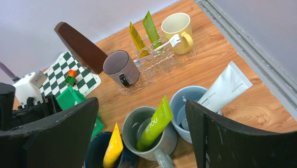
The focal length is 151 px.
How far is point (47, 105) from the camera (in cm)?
32.6
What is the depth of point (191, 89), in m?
0.292
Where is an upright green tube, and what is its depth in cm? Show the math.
Position in the image: (151, 29)
Endpoints: (145, 15), (158, 47)
Apparent span = sqrt((158 - 145)^2 + (47 - 15)^2) = 35 px
Actual span: about 9.3 cm
Depth = focal length * actual span / apparent span = 151 * 9.3 / 35 = 40.1 cm
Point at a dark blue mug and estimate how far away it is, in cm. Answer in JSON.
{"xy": [96, 148], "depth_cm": 32.1}
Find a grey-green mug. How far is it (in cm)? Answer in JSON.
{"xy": [164, 143], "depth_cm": 27.5}
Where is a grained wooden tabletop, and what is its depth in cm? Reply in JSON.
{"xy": [217, 59], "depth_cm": 42.7}
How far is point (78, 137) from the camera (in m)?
0.106
